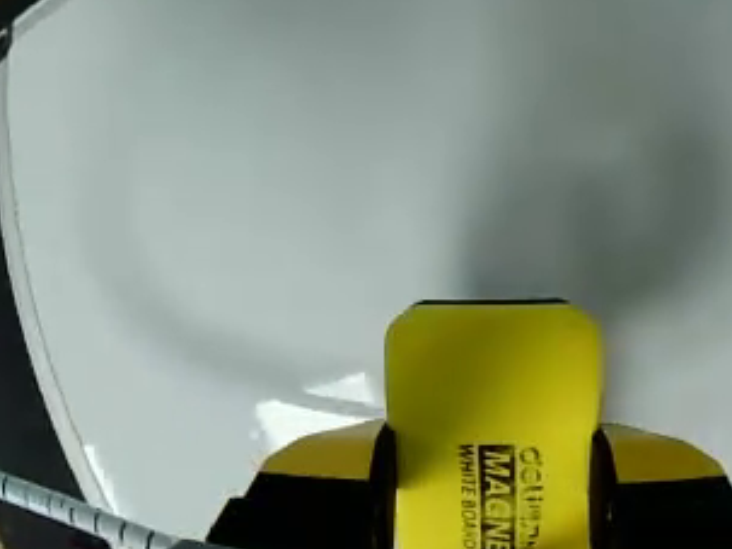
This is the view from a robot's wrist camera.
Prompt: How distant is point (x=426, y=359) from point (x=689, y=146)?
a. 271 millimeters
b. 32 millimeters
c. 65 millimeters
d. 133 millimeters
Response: d

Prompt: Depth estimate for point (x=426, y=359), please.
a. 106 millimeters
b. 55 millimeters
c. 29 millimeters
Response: a

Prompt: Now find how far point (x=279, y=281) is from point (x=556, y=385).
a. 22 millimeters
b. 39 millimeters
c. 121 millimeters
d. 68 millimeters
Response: c

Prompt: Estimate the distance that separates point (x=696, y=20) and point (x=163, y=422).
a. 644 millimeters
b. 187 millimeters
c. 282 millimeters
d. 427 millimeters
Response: c

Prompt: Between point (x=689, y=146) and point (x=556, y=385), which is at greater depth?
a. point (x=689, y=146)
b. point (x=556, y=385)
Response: a

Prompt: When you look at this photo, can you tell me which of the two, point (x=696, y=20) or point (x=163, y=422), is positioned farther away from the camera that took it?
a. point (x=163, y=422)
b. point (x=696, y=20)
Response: a

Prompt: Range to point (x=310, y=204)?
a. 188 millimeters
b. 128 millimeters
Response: a

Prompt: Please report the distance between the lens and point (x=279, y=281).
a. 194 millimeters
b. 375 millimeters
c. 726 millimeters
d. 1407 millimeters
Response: a

